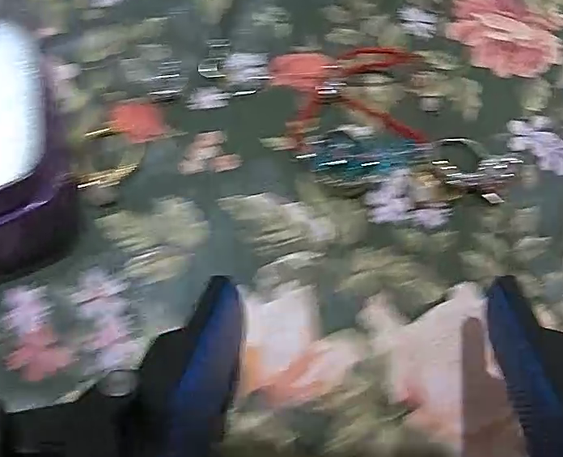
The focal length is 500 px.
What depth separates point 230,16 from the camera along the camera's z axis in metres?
0.171

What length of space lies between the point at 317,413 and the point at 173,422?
5.3 cm

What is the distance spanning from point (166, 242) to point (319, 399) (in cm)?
5.9

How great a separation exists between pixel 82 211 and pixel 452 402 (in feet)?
0.380

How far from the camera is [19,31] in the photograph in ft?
0.438

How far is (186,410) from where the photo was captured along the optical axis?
0.080m

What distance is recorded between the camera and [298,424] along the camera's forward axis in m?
0.117

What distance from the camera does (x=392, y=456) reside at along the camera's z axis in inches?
4.49

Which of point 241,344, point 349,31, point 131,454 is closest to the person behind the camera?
point 131,454

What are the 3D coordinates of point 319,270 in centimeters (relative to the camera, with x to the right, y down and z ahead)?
(1.0, 1.2, 13.7)

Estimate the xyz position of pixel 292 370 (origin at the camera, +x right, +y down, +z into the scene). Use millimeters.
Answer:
(2, 36, 124)

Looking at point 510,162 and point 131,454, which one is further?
point 510,162

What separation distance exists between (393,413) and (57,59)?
160mm

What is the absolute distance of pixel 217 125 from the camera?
15.6 centimetres

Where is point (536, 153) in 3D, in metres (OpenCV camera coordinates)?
(0.090, -0.025, 0.157)

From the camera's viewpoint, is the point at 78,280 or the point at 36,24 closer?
the point at 78,280

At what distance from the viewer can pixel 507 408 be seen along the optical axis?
0.393 ft

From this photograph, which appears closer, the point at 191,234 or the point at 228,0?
the point at 191,234

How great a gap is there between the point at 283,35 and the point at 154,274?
3.91 inches

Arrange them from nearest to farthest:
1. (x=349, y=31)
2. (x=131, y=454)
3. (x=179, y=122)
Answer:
(x=131, y=454), (x=179, y=122), (x=349, y=31)

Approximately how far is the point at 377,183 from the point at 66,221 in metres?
0.093

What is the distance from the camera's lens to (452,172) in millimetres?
155

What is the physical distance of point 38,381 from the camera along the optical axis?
0.115 meters
